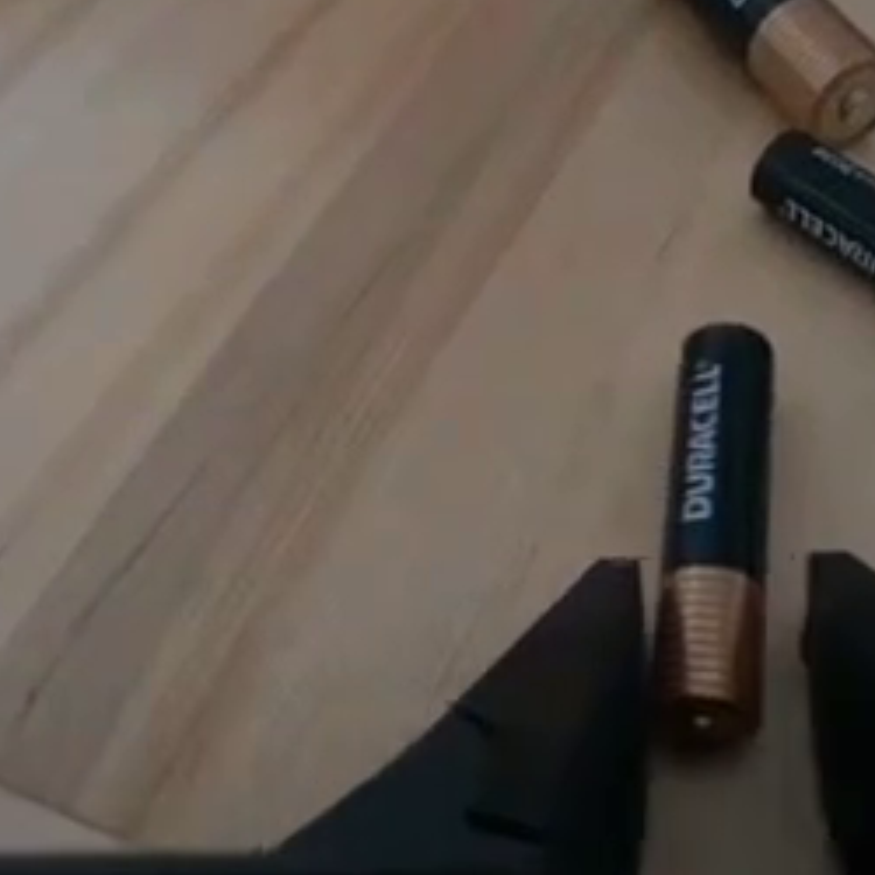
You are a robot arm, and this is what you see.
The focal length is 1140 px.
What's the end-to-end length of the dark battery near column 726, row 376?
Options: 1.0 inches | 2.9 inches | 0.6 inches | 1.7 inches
1.7 inches
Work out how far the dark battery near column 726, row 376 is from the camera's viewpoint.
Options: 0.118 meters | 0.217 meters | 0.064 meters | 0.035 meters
0.118 meters
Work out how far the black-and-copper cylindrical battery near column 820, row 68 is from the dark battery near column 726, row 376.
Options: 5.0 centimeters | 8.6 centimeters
5.0 centimeters
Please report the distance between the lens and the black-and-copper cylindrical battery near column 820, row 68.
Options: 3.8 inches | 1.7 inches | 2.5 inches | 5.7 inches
5.7 inches
